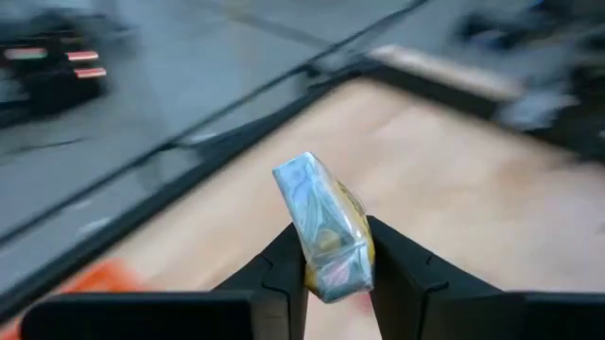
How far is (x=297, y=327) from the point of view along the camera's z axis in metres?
0.07

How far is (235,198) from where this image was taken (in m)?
0.40

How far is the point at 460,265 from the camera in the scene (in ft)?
1.10

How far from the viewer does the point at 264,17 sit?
3304 mm

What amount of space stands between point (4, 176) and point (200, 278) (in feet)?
6.33

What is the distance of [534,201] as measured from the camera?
0.40 metres

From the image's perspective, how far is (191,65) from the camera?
2.50 metres

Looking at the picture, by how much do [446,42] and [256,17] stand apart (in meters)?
1.96

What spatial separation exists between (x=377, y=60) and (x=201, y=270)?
0.54 metres

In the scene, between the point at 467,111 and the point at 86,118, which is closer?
the point at 467,111

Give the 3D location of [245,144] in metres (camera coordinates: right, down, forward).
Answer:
(-0.088, -0.043, 0.451)

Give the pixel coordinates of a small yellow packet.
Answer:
(325, 229)

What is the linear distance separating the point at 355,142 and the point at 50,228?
1.54 m

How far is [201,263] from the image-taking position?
1.083ft

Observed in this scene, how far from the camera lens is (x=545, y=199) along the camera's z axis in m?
0.40

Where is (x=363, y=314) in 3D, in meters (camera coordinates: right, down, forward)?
(0.057, 0.138, 0.296)

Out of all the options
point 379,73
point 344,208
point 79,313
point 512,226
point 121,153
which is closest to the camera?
point 79,313

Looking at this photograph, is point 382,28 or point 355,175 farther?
point 382,28
